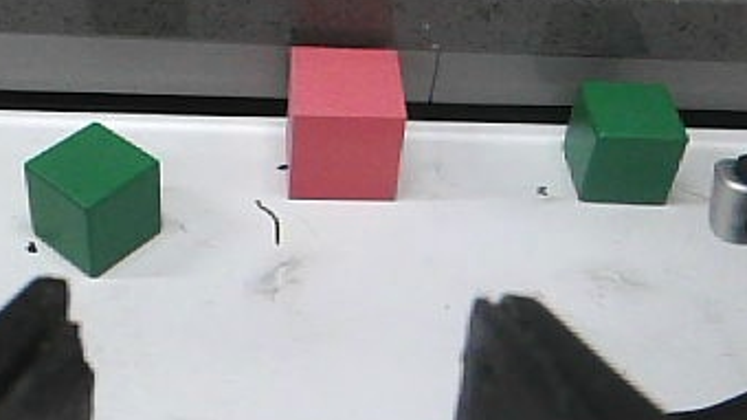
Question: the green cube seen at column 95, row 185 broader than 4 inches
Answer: no

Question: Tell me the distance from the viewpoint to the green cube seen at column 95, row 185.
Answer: Looks like 20.4 inches.

